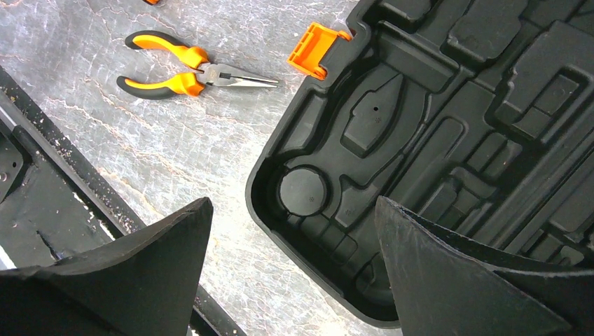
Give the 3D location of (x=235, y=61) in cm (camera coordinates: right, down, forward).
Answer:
(-5.1, -9.2, 25.9)

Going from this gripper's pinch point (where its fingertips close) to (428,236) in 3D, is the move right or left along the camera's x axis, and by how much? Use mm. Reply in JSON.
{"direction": "right", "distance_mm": 42}

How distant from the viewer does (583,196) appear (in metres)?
0.162

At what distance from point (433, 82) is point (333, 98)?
6.8 centimetres

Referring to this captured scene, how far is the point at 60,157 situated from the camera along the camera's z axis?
0.324m

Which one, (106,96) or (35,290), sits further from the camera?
(106,96)

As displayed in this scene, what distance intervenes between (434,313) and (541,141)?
14.1 cm

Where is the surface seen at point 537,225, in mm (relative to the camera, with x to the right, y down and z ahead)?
(132, 31, 164)

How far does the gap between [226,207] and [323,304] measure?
11.0cm

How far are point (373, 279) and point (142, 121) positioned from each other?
0.248 m

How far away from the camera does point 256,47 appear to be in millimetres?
253

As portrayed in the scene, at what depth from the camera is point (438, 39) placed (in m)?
0.194

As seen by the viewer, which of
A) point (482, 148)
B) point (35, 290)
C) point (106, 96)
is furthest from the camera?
point (106, 96)

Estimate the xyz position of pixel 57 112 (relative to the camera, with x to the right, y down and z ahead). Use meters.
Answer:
(-0.258, -0.062, 0.325)

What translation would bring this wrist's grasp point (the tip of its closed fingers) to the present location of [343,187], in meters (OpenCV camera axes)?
(0.034, -0.005, 0.061)

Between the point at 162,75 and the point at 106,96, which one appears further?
the point at 106,96

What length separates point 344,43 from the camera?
196 millimetres

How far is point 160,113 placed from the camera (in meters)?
0.282

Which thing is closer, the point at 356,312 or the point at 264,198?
the point at 356,312

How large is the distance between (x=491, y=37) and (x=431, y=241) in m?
0.152

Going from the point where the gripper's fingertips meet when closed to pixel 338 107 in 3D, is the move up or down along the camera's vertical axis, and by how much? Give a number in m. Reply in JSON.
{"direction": "up", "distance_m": 0.061}

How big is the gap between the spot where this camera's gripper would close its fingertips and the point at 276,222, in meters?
0.076

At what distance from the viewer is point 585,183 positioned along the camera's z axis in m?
0.162

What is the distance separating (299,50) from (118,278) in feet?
0.672

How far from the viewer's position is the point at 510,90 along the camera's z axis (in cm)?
17.3

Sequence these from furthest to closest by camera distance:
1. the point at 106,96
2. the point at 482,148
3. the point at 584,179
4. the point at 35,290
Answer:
1. the point at 106,96
2. the point at 482,148
3. the point at 584,179
4. the point at 35,290

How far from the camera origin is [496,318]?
6.1 cm
